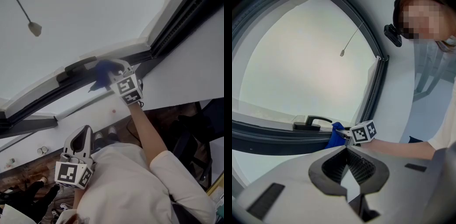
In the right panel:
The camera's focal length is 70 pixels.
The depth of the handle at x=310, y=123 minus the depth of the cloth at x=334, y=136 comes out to -6.4cm.
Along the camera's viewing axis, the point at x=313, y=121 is 29.5cm out.
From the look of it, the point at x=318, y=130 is 29.1cm from the camera.
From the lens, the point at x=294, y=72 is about 19.0cm away.
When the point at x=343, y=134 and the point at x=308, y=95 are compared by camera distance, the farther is the point at x=343, y=134.
